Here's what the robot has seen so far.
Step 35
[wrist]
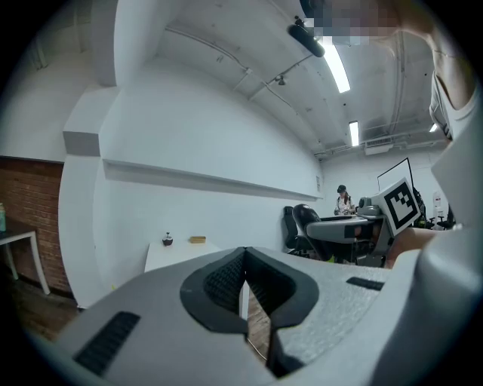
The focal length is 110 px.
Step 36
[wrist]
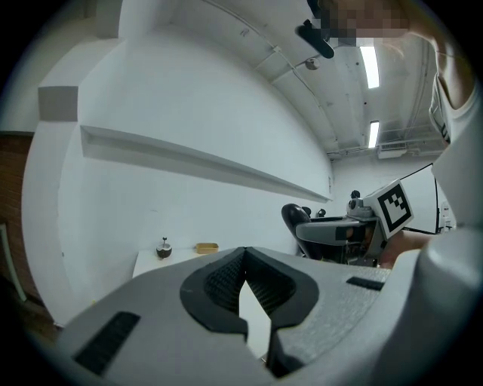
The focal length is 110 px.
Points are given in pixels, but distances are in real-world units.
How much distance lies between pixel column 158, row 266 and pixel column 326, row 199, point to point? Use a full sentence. As the crow flies, pixel column 158, row 266 to pixel column 326, row 199 is 13.2 feet.
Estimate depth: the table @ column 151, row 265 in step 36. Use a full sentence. From the lens, the table @ column 151, row 265 in step 36 is about 1.5 feet away.
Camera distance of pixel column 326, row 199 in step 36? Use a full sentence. The z-distance from the camera to pixel column 326, row 199 in step 36 is 10.2 feet.
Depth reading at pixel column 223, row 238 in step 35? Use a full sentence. The range from the camera to pixel column 223, row 238 in step 35 is 4.6 feet.
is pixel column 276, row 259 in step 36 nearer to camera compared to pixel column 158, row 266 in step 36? Yes.
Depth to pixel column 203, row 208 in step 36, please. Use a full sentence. Pixel column 203, row 208 in step 36 has a depth from the camera of 2.9 feet.
